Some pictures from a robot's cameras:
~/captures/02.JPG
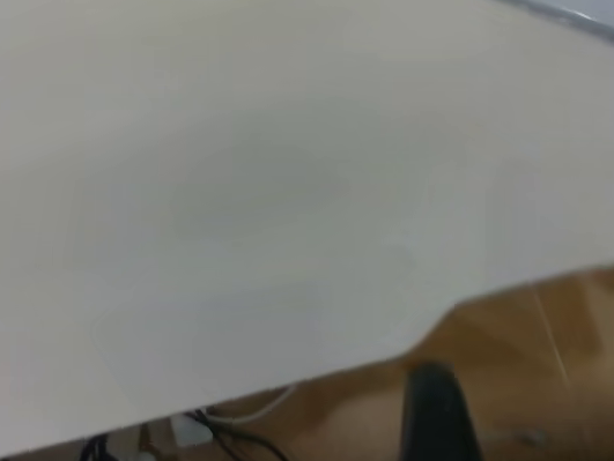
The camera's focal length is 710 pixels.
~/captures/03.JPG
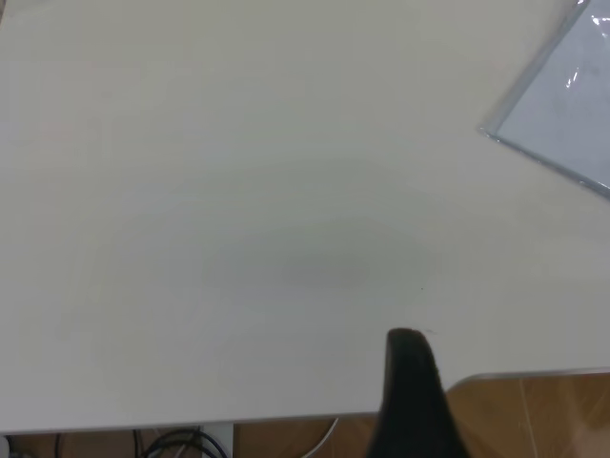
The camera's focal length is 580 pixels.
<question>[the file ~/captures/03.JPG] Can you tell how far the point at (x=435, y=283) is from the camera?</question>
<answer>Close to 47.1 centimeters.</answer>
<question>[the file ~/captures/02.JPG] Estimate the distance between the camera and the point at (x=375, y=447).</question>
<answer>117.9 centimeters from the camera.</answer>
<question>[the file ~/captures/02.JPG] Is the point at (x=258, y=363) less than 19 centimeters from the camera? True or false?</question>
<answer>False.</answer>
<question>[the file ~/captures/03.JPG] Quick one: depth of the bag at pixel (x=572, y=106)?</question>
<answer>Estimated at 54.0 centimeters.</answer>
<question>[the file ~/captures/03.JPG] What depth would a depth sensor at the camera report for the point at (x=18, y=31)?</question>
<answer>Somewhere near 57.5 centimeters.</answer>
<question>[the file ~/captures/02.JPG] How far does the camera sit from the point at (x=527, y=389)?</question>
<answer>120.2 centimeters.</answer>
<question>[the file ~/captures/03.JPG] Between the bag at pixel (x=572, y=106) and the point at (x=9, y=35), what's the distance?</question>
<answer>approx 53.9 centimeters</answer>
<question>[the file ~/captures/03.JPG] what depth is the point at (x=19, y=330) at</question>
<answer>Around 45.2 centimeters.</answer>
